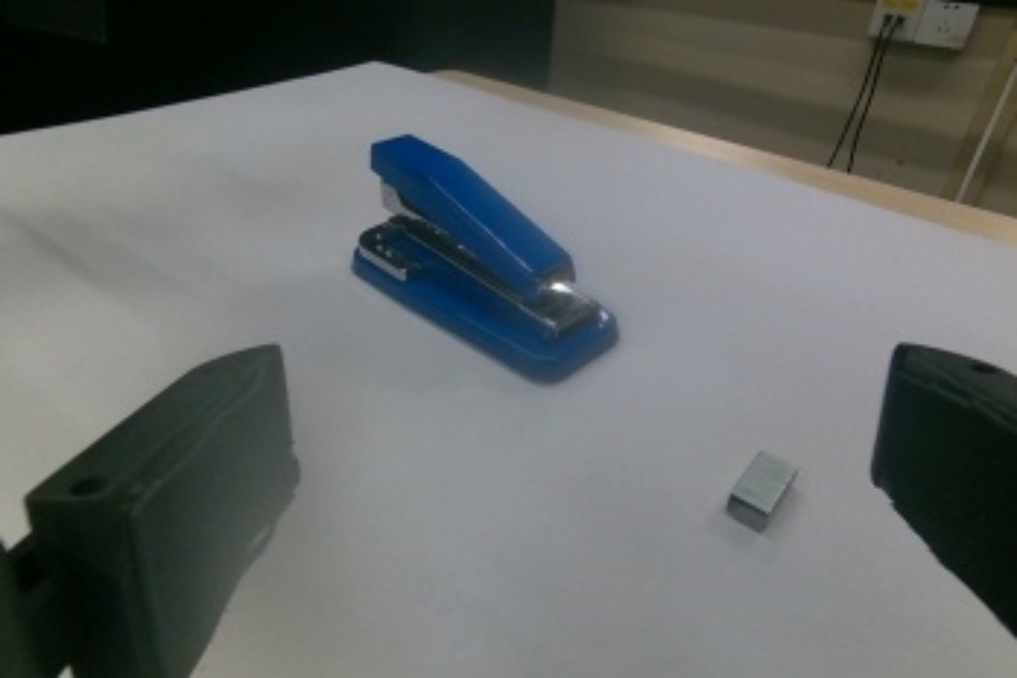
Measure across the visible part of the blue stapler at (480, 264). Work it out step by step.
True size ≈ 5.7 cm
Opposite edges: (442, 325), (515, 209)
Size in pixels = √((515 − 442)² + (325 − 209)²) = 137 px
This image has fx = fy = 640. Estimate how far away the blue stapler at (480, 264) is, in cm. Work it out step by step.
Distance = focal length × true size / size in pixels = 640 × 5.7 / 137 = 26.6 cm
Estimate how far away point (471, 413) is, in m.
0.229
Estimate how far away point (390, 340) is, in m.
0.264
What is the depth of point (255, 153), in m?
0.440
